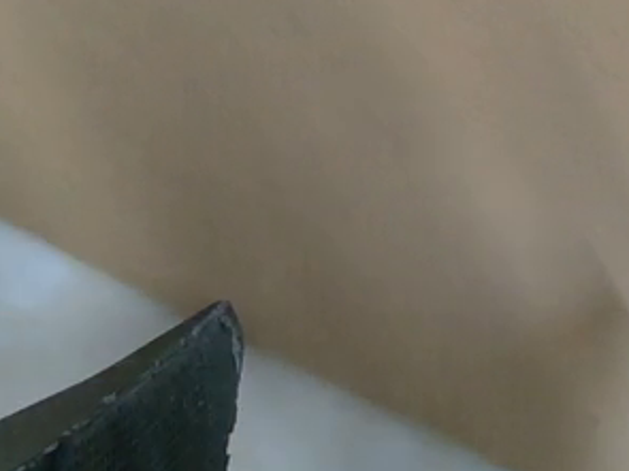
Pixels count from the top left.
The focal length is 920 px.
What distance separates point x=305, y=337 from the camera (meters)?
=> 0.160 meters.
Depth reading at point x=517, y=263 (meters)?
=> 0.164 meters.
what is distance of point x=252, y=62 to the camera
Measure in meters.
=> 0.160 meters.
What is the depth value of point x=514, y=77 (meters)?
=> 0.166 meters.
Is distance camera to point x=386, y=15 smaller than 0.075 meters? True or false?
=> False.
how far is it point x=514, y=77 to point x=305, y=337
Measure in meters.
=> 0.060 meters.
